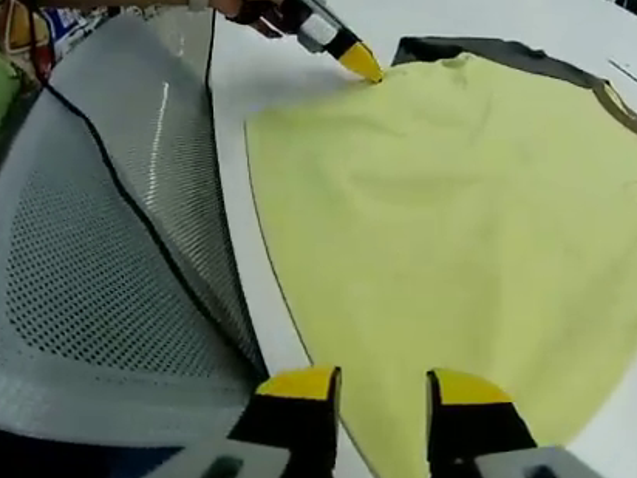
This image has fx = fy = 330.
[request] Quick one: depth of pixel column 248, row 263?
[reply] It's about 22.1 centimetres away.
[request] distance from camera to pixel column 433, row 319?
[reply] Close to 17.2 centimetres.
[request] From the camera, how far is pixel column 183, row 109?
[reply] The depth is 32.1 centimetres.
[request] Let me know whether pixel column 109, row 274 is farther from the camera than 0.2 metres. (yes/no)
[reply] no
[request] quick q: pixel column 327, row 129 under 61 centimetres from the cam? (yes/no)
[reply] yes
